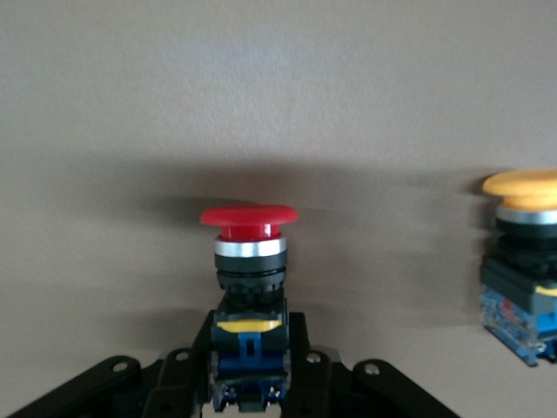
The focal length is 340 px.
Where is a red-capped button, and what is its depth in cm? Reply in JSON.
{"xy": [250, 222], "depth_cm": 12.5}
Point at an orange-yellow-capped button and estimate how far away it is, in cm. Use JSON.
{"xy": [528, 191], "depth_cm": 13.6}
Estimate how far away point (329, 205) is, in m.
0.155
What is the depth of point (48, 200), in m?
0.151
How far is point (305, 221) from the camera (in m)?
0.157
